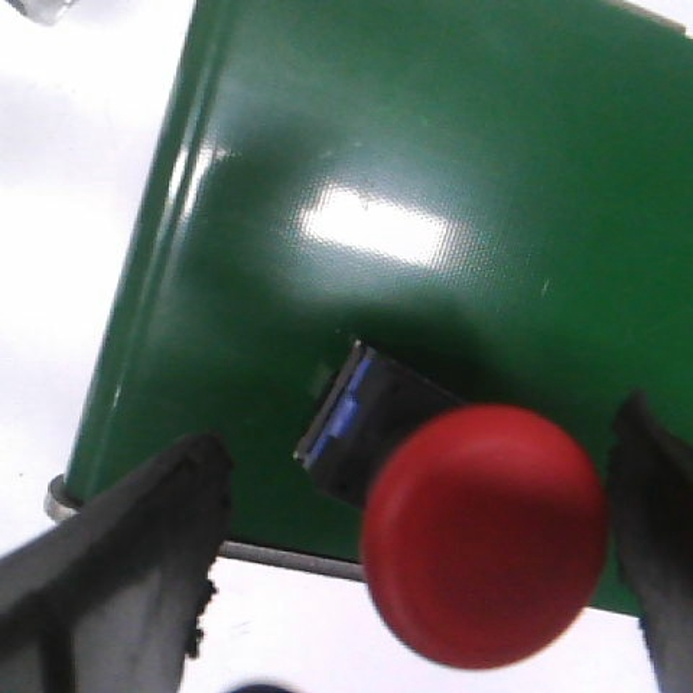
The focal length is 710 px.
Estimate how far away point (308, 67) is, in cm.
16.1
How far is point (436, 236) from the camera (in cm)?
17.4
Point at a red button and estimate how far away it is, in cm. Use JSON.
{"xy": [484, 537], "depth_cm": 10.7}
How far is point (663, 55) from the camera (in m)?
0.177
